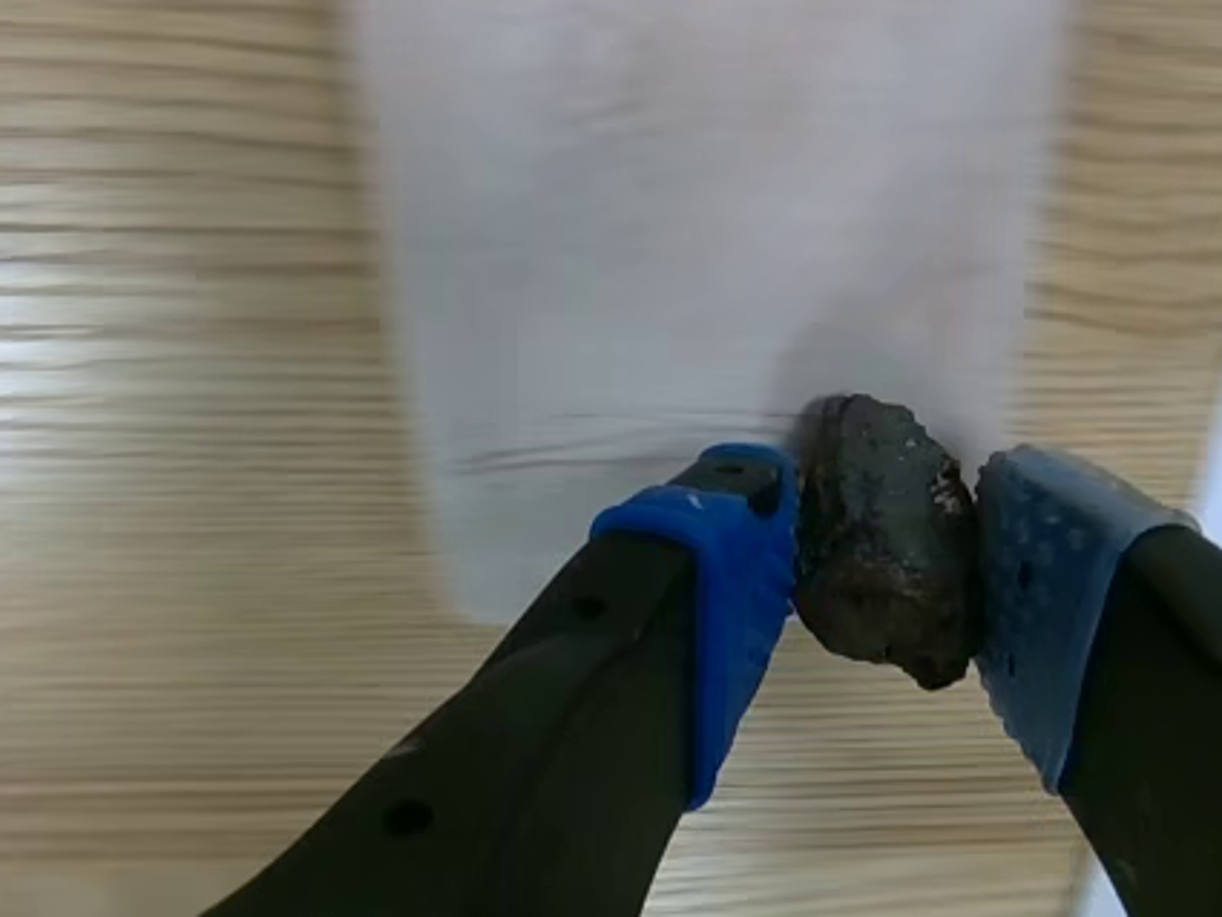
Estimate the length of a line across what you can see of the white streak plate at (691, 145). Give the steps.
True size: about 6.6 cm
Edge pixels: (375, 195), (1039, 195)
Size in the image = 1039 - 375 = 664 px
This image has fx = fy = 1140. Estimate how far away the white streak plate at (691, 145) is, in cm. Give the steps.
Distance from the camera = focal length * true size / size in the image = 1140 * 6.6 / 664 = 11.3 cm
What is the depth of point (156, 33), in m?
0.10
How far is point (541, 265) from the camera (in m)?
0.11
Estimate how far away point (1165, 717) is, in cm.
10.0
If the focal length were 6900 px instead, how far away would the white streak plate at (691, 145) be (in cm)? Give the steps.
Distance from the camera = focal length * true size / size in the image = 6900 * 6.6 / 664 = 68.6 cm
